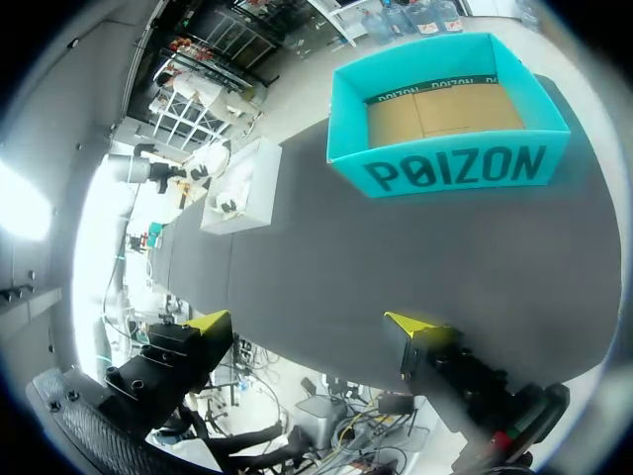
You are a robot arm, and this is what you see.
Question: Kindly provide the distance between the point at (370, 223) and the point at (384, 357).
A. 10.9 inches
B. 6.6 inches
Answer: A

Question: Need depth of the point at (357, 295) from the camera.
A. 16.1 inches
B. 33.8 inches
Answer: A

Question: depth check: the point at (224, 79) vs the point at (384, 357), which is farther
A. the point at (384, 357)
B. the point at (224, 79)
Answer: B

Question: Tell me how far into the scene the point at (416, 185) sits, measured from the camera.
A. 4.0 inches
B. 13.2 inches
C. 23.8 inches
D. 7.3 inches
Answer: B

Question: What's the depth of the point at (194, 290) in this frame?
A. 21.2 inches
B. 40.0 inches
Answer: B

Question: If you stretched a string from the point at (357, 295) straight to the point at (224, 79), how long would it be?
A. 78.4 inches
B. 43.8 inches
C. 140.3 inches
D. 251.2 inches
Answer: C

